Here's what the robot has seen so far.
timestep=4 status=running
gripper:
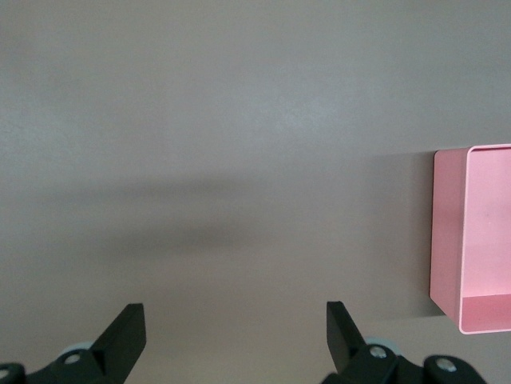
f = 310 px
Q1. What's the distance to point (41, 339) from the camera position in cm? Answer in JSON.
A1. {"value_cm": 59.9}

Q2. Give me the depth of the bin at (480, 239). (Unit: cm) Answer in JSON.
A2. {"value_cm": 59.9}

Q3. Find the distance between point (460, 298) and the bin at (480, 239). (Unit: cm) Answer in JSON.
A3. {"value_cm": 15.8}

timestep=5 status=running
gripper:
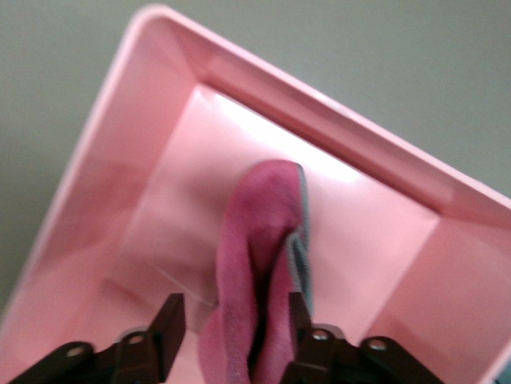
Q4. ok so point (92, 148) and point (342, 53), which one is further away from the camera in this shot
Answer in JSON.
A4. {"value": "point (342, 53)"}

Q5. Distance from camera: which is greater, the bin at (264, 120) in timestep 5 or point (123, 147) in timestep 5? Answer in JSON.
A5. {"value": "bin at (264, 120) in timestep 5"}

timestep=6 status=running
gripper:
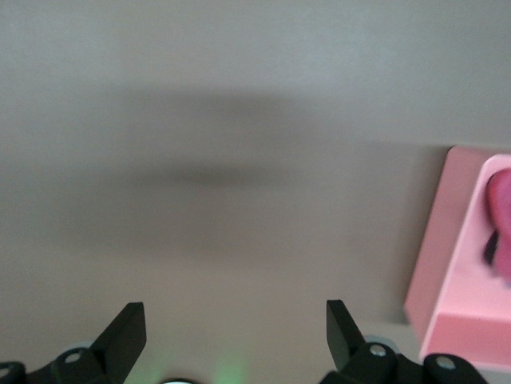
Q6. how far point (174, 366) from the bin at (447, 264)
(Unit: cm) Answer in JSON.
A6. {"value_cm": 55.7}

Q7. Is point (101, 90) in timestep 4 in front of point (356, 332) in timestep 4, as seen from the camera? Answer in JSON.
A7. {"value": false}

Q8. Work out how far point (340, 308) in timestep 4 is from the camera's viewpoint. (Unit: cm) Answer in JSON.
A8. {"value_cm": 13.6}

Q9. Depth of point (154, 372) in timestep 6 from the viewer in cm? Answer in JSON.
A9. {"value_cm": 65.5}

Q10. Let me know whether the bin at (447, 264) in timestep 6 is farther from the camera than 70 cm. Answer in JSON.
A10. {"value": false}

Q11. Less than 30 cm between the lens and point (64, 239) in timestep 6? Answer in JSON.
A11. {"value": false}

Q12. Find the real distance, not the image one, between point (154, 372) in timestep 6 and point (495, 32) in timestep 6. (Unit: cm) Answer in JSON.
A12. {"value_cm": 83.3}

